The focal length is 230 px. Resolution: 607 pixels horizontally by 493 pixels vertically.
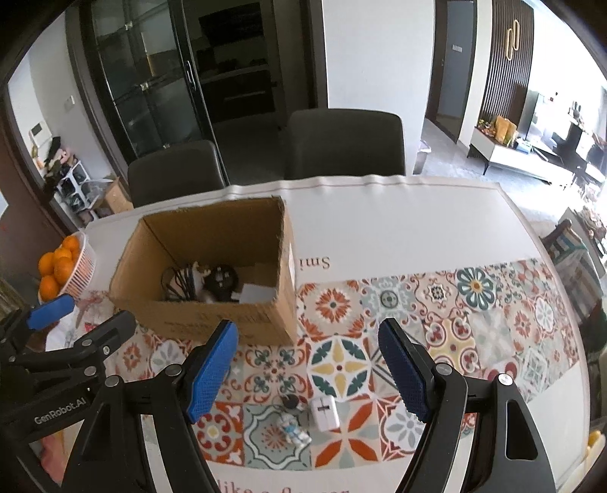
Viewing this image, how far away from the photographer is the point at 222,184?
596mm

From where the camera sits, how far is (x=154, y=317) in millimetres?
244

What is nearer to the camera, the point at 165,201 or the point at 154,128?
the point at 165,201

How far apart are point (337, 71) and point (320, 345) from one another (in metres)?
1.257

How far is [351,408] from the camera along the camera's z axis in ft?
0.869

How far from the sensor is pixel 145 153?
128.9cm

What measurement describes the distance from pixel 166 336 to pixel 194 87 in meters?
1.376

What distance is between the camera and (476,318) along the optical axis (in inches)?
12.37

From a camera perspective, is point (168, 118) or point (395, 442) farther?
point (168, 118)

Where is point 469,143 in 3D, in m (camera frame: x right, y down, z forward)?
(1.827, -1.320, 1.905)

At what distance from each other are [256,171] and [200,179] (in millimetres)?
1376

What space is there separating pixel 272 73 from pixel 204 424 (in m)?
1.628

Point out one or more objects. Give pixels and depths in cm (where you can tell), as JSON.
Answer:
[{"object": "small astronaut figurine keychain", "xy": [294, 429], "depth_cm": 23.5}, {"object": "open cardboard box", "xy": [212, 322]}, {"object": "white adapter", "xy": [324, 413], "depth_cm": 22.8}]

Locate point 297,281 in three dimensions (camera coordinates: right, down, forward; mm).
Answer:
(-16, 35, 389)

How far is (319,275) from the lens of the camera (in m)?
0.393

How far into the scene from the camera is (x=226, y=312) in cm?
21.5

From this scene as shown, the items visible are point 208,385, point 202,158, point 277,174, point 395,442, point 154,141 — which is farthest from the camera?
point 277,174

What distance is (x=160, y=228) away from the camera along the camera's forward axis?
1.038 feet
